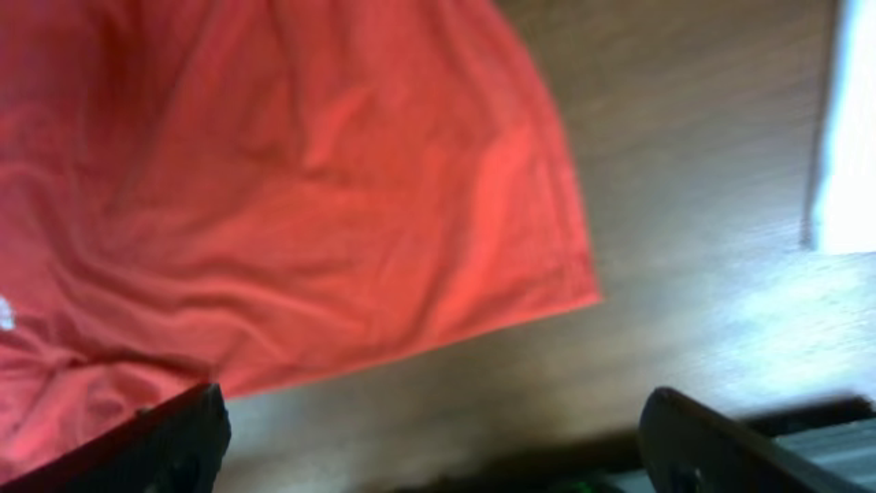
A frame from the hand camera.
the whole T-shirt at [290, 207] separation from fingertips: 0.28 m.
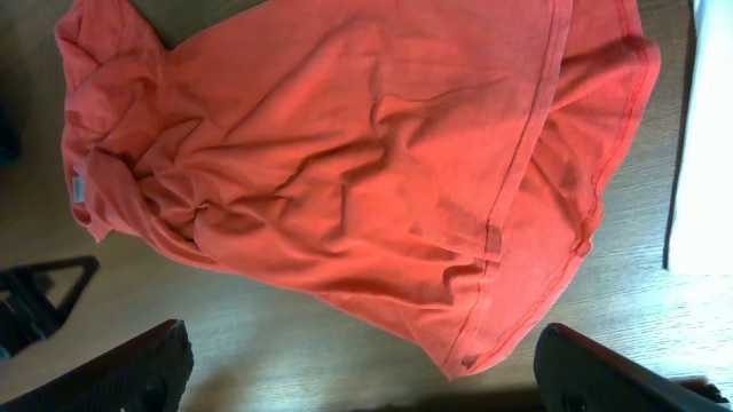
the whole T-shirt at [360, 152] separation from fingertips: 0.30 m.
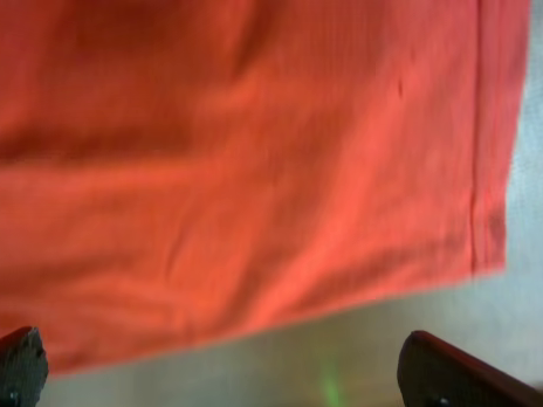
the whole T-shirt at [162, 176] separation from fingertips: 0.08 m.
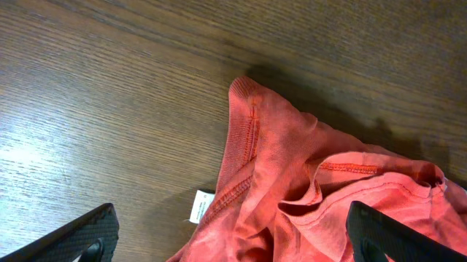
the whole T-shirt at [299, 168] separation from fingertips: 0.07 m.
